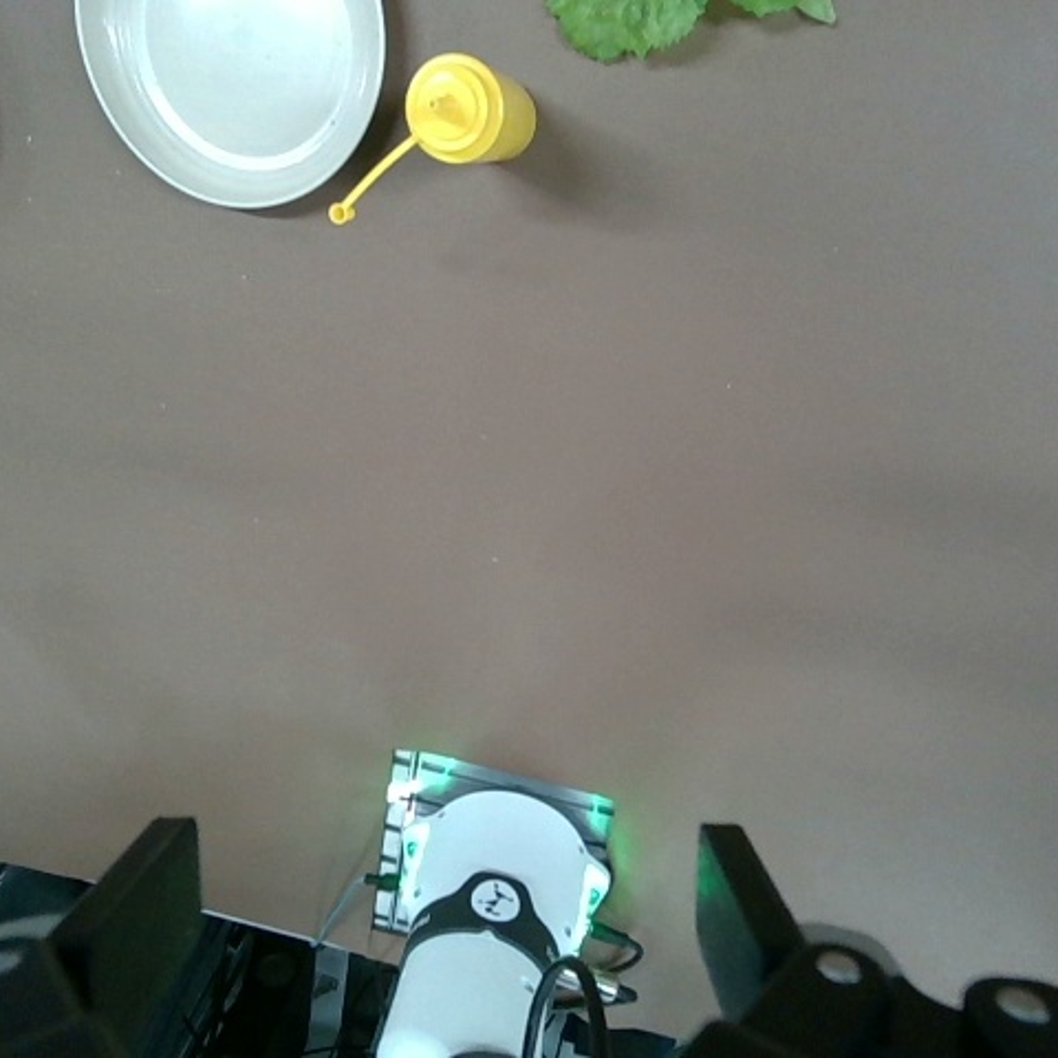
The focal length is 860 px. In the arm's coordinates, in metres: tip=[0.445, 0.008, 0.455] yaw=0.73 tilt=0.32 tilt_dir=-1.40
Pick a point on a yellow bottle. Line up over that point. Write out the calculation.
Yellow bottle: pixel (470, 115)
Where the gripper would land: (603, 372)
Gap right in the image ~ -0.057 m
Gap up in the image ~ 0.149 m
Image right, in the arm's axes = (cos(yaw), sin(yaw)) = (cos(0.73), sin(0.73)) = (0.745, 0.667)
Image up, in the arm's axes = (-sin(yaw), cos(yaw)) = (-0.667, 0.745)
Move = gap right * image right + gap up * image up = -0.057 * (0.745, 0.667) + 0.149 * (-0.667, 0.745) = (-0.142, 0.073) m
Target = tip + move = (0.445, 0.008) + (-0.142, 0.073) = (0.303, 0.081) m
Length of the move = sqrt((-0.142)**2 + 0.073**2) = 0.160 m
Lined up already (within 0.02 m)? 0.160 >= 0.02, so no
